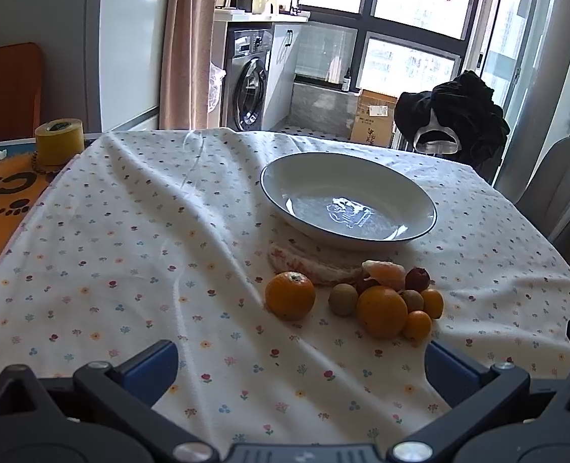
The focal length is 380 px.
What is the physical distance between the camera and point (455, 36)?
2.361m

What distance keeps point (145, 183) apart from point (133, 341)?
23.6 cm

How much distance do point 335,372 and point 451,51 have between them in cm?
289.3

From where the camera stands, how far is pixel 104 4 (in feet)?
2.591

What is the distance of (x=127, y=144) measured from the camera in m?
0.559

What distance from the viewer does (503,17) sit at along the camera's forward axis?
5.630 feet

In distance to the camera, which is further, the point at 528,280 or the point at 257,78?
the point at 257,78

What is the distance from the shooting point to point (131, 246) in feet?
1.137

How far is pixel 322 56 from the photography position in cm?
278.1

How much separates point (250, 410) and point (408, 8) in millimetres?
2943

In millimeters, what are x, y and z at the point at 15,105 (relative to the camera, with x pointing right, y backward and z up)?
(-767, -822, 369)

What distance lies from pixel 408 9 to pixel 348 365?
288.4 cm

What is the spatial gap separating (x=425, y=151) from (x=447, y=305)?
1.127m

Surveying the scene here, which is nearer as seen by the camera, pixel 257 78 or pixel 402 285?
pixel 402 285

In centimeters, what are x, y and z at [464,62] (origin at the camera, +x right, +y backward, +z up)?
(132.9, -240.0, 129.7)

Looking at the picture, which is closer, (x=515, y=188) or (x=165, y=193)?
(x=165, y=193)

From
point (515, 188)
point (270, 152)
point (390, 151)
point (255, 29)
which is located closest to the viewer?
point (270, 152)

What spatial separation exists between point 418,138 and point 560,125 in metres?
0.601

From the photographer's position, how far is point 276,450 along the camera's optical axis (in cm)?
5.8

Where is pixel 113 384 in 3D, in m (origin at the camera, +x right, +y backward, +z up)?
(-0.042, -0.079, -0.036)

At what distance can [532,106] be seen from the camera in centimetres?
115.6

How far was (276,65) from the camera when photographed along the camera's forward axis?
230.4 centimetres

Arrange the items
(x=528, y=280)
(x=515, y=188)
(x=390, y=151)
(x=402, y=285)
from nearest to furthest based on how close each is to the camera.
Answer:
(x=402, y=285)
(x=528, y=280)
(x=390, y=151)
(x=515, y=188)
